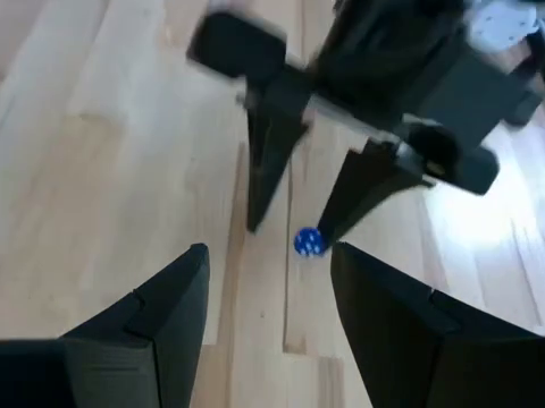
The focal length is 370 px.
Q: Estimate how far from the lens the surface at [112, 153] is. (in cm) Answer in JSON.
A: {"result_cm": 25.5}
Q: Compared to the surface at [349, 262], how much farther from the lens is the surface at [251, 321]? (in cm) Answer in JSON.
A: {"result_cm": 14.6}
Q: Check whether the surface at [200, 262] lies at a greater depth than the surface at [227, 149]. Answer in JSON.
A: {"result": false}
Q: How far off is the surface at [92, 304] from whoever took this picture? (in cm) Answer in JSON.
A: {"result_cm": 20.9}
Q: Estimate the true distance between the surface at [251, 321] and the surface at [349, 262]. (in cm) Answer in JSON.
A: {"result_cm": 16.1}
